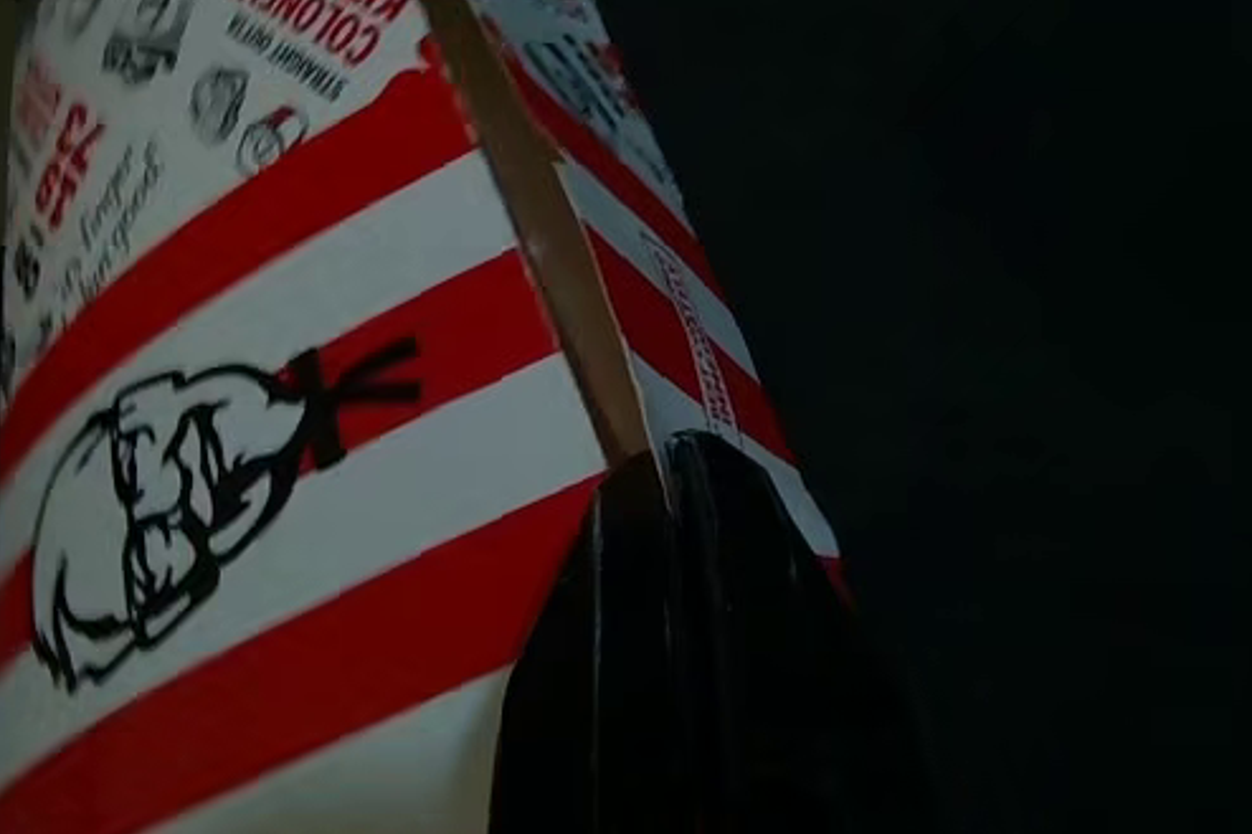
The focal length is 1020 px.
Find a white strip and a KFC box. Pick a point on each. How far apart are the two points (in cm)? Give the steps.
White strip: pixel (490, 452), depth ~ 11.5 cm
KFC box: pixel (361, 285), depth ~ 13.1 cm
Offset across the image ~ 2.6 cm
Depth offset = 13.1 - 11.5 = 1.6 cm
Total distance = sqrt(offset across the image**2 + depth offset**2) = sqrt(2.6**2 + 1.6**2) = 3.1 cm
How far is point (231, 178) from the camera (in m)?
0.149
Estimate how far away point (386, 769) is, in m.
0.108
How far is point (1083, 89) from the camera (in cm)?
52.4
